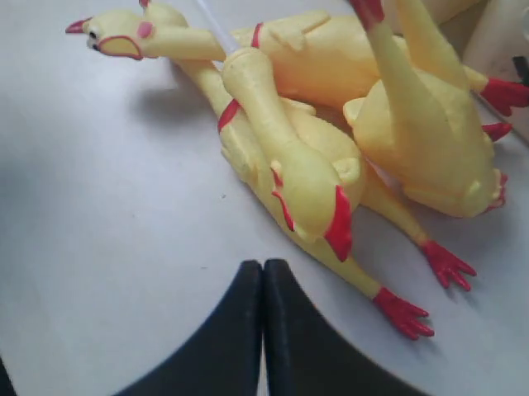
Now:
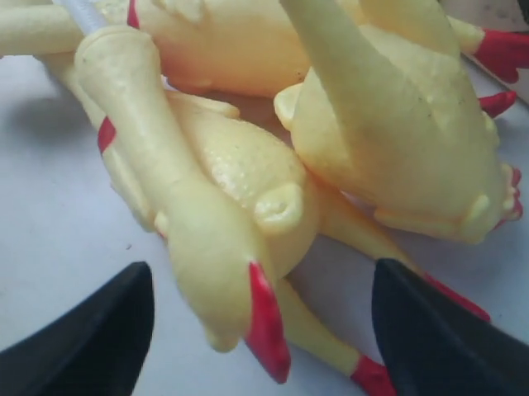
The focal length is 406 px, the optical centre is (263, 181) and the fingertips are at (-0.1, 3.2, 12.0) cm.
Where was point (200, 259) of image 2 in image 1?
[306, 182]
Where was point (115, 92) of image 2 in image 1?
[250, 87]
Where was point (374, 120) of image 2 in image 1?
[414, 118]
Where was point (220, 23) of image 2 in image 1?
[313, 53]
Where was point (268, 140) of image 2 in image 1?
[336, 131]
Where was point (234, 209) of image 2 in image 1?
[325, 159]
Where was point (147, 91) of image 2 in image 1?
[269, 89]
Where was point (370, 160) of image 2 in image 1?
[408, 144]
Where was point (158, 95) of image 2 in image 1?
[275, 92]
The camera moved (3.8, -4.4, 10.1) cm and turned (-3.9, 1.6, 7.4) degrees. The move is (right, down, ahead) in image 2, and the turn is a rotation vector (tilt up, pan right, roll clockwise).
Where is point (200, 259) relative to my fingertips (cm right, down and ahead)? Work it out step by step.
Same point in image 1: (306, 182)
Lens distortion: small
Without the rotation = (306, 182) rotated by (3.9, -1.6, -7.4) degrees = (293, 150)
Parallax in y = 150 - 259 = -109 px
Pixels from centre = 150 - 181 = -31 px
Depth = (focal length × move down - pixels from centre × move ahead) / parallax = (406 × (-4.4) - (-31) × 10.1) / (-109) = (-1786.4 - (-313.1)) / (-109) = -1473.3 / (-109) = 13.5 cm
Right of the camera = (x - centre x) × depth / focal length = (200 - 263) × 13.5 / 406 = -2.1 cm
Down from the camera = (y - centre y) × depth / focal length = (259 - 181) × 13.5 / 406 = 2.6 cm
Offset = (right, down, depth) - fingertips = (-2.1, 2.6, 13.5) - (-0.1, 3.2, 12.0) = (-2.0, -0.6, 1.5) cm
Between the fingers? no
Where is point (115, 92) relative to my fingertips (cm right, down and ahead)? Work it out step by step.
Same point in image 1: (250, 87)
Lens distortion: small
Without the rotation = (250, 87) rotated by (3.9, -1.6, -7.4) degrees = (224, 61)
Parallax in x = 224 - 115 = 109 px
Pixels from centre = 224 - 263 = -39 px
Depth = (focal length × move right - pixels from centre × move ahead) / parallax = (406 × 3.8 - (-39) × 10.1) / 109 = (1542.8 - (-393.9)) / 109 = 1936.7 / 109 = 17.8 cm
Right of the camera = (x - centre x) × depth / focal length = (115 - 263) × 17.8 / 406 = -6.5 cm
Down from the camera = (y - centre y) × depth / focal length = (92 - 181) × 17.8 / 406 = -3.9 cm
Offset = (right, down, depth) - fingertips = (-6.5, -3.9, 17.8) - (-0.1, 3.2, 12.0) = (-6.4, -7.1, 5.8) cm
Between the fingers? no
